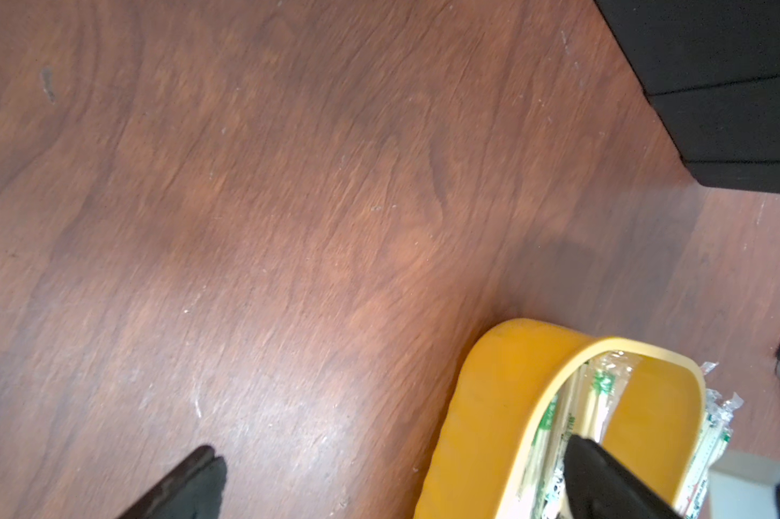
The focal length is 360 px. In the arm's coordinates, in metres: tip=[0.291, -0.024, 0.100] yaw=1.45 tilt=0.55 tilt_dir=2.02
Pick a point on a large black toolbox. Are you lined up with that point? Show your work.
Large black toolbox: pixel (762, 14)
Going straight down, the gripper lands at: (317, 327)
Offset right in the picture ≈ 0.189 m
Offset up in the picture ≈ 0.132 m
Picture right, in the arm's axes = (cos(yaw), sin(yaw)) = (cos(1.45), sin(1.45)) = (0.121, 0.993)
Picture up, in the arm's axes = (-sin(yaw), cos(yaw)) = (-0.993, 0.121)
Move = offset right · picture right + offset up · picture up = 0.189 · (0.121, 0.993) + 0.132 · (-0.993, 0.121) = (-0.108, 0.204) m
New position = tip + move = (0.291, -0.024) + (-0.108, 0.204) = (0.183, 0.180) m
Length of the move = √((-0.108)² + 0.204²) = 0.231 m
Lined up (within 0.02 m)? 0.231 ≥ 0.02, so no
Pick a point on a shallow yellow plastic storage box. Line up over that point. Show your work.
Shallow yellow plastic storage box: pixel (526, 356)
Going straight down, the gripper lands at: (317, 327)
Offset right in the picture ≈ 0.094 m
Offset up in the picture ≈ -0.019 m
Picture right, in the arm's axes = (cos(yaw), sin(yaw)) = (cos(1.45), sin(1.45)) = (0.121, 0.993)
Picture up, in the arm's axes = (-sin(yaw), cos(yaw)) = (-0.993, 0.121)
Move = offset right · picture right + offset up · picture up = 0.094 · (0.121, 0.993) + (-0.019) · (-0.993, 0.121) = (0.030, 0.091) m
New position = tip + move = (0.291, -0.024) + (0.030, 0.091) = (0.321, 0.067) m
Length of the move = √(0.030² + 0.091²) = 0.096 m
Lined up before the move (within 0.02 m)? 0.096 ≥ 0.02, so no
